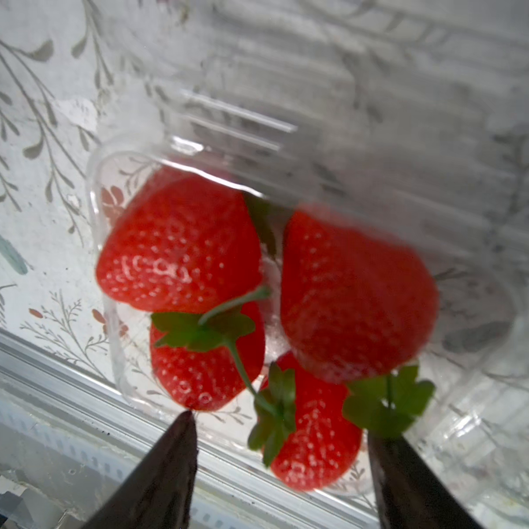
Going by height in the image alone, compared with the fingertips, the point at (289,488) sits lower.
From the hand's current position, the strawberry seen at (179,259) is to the left.
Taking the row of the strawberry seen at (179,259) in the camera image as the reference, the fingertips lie below it.
